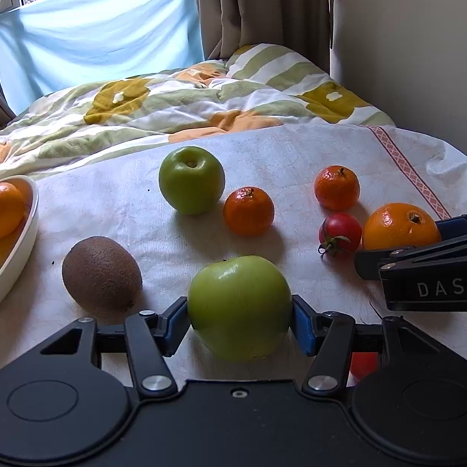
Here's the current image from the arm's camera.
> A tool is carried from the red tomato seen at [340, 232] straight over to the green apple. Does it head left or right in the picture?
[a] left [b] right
[a] left
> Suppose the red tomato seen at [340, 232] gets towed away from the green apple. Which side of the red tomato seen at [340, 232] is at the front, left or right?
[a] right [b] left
[a] right
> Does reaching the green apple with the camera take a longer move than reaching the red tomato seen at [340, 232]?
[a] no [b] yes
[a] no
